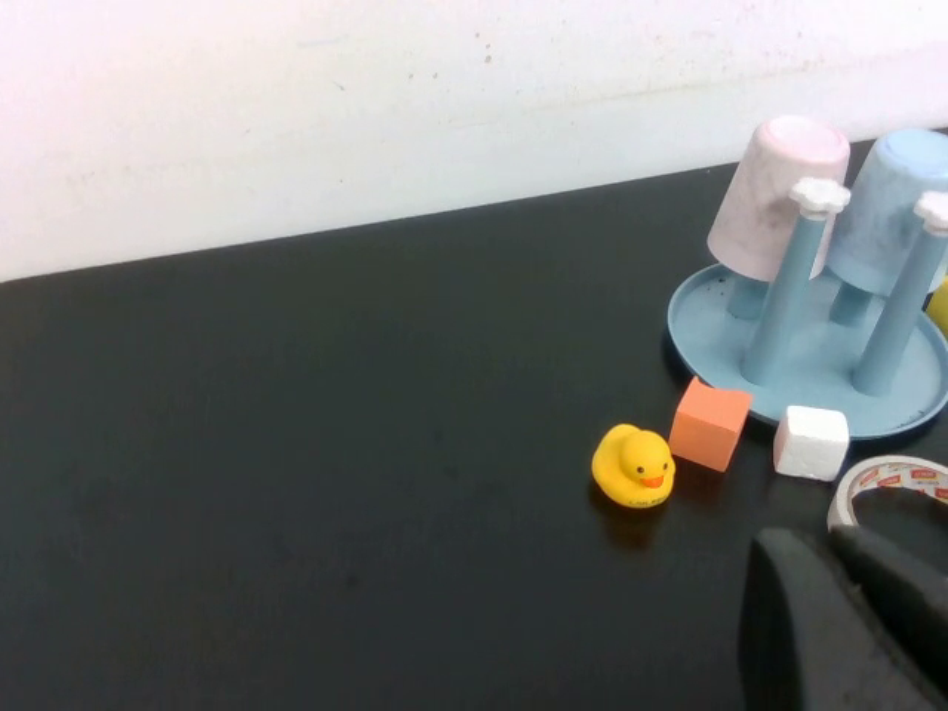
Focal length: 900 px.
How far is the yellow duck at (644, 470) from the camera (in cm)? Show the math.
True size: about 4.7 cm
Opposite edges: (594, 454), (672, 480)
Size in pixels = sqrt((672 - 594)^2 + (480 - 454)^2) = 82 px
Distance from the camera = focal length * true size / size in pixels = 900 * 4.7 / 82 = 51.6 cm
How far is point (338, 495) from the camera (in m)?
0.514
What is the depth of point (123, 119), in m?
0.630
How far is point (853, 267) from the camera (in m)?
0.604
